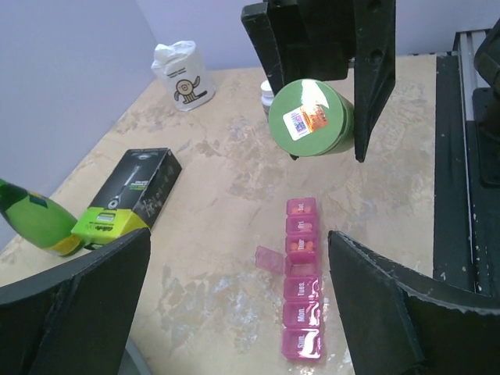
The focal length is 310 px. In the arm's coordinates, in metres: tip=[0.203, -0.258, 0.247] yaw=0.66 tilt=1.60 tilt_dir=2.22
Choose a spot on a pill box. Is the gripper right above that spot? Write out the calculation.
Pill box: pixel (301, 344)
Going straight down, the gripper lands at: (311, 357)
Offset right in the image ≈ -0.009 m
Offset up in the image ≈ 0.013 m
Image right, in the arm's axes = (cos(yaw), sin(yaw)) = (cos(0.66), sin(0.66)) = (0.790, 0.613)
Image up, in the arm's axes = (-sin(yaw), cos(yaw)) = (-0.613, 0.790)
Move = offset right × image right + offset up × image up = -0.009 × (0.790, 0.613) + 0.013 × (-0.613, 0.790) = (-0.015, 0.005) m
New position = tip + move = (0.203, -0.258) + (-0.015, 0.005) = (0.188, -0.253) m
Distance to move = √((-0.015)² + 0.005²) = 0.016 m
Lined up (within 0.02 m)? 0.016 < 0.02, so yes
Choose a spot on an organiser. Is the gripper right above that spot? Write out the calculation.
Organiser: pixel (301, 266)
Going straight down, the gripper lands at: (311, 357)
Offset right in the image ≈ 0.000 m
Offset up in the image ≈ 0.101 m
Image right, in the arm's axes = (cos(yaw), sin(yaw)) = (cos(0.66), sin(0.66)) = (0.790, 0.613)
Image up, in the arm's axes = (-sin(yaw), cos(yaw)) = (-0.613, 0.790)
Move = offset right × image right + offset up × image up = 0.000 × (0.790, 0.613) + 0.101 × (-0.613, 0.790) = (-0.062, 0.080) m
New position = tip + move = (0.203, -0.258) + (-0.062, 0.080) = (0.141, -0.178) m
Distance to move = √((-0.062)² + 0.080²) = 0.101 m
Lined up (within 0.02 m)? 0.101 ≥ 0.02, so no
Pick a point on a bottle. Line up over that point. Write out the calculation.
Bottle: pixel (33, 215)
Going straight down, the gripper lands at: (311, 357)
Offset right in the image ≈ -0.365 m
Offset up in the image ≈ 0.193 m
Image right, in the arm's axes = (cos(yaw), sin(yaw)) = (cos(0.66), sin(0.66)) = (0.790, 0.613)
Image up, in the arm's axes = (-sin(yaw), cos(yaw)) = (-0.613, 0.790)
Move = offset right × image right + offset up × image up = -0.365 × (0.790, 0.613) + 0.193 × (-0.613, 0.790) = (-0.407, -0.071) m
New position = tip + move = (0.203, -0.258) + (-0.407, -0.071) = (-0.204, -0.329) m
Distance to move = √((-0.407)² + (-0.071)²) = 0.413 m
Lined up before the move (within 0.02 m)? 0.413 ≥ 0.02, so no
